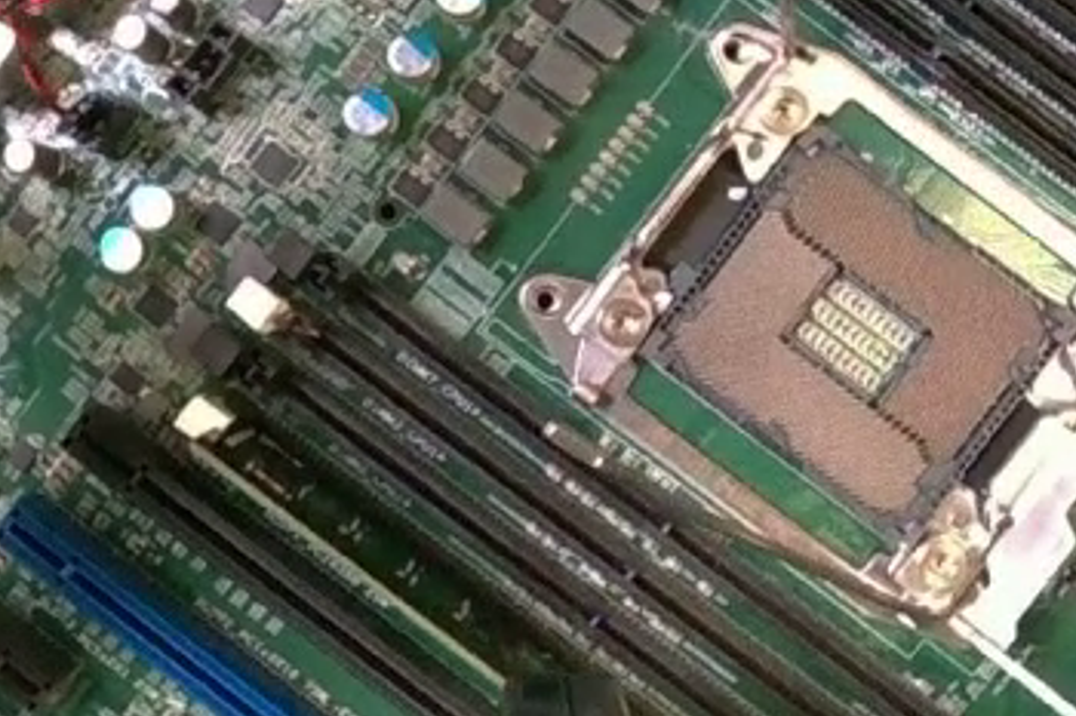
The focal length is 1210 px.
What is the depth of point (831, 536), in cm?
21.5
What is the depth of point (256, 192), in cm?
22.0
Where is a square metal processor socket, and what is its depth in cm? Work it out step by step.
Position in the image: (865, 342)
Opposite edges: (727, 237), (992, 436)
Apparent span = sqrt((992 - 727)^2 + (436 - 237)^2) = 331 px
Actual span ≈ 5.8 cm
Distance = focal length * actual span / apparent span = 1210 * 5.8 / 331 = 21.2 cm
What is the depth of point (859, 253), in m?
0.214
